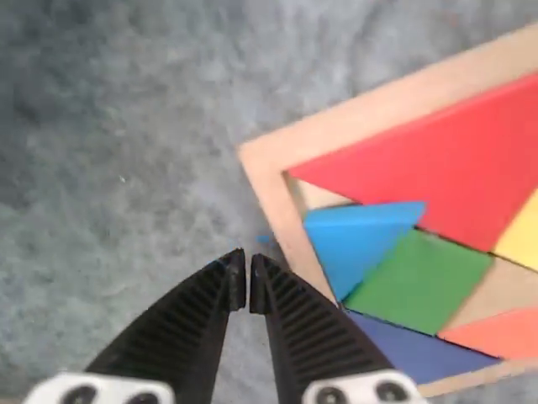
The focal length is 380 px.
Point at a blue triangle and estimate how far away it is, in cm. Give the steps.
Position in the image: (361, 240)
Edges: (334, 207), (384, 254)
Size in the image = √((384 − 334)² + (254 − 207)²) = 69 px
Actual size ≈ 2.1 cm
Depth = focal length × actual size ÷ size in the image = 380 × 2.1 ÷ 69 = 11.6 cm
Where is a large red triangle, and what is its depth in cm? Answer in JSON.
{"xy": [437, 161], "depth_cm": 10.7}
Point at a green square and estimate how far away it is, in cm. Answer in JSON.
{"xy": [420, 282], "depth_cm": 12.2}
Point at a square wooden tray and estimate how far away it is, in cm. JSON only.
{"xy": [267, 180], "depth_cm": 11.0}
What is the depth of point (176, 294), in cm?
9.9
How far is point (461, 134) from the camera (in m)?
0.10
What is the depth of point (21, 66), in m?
0.10
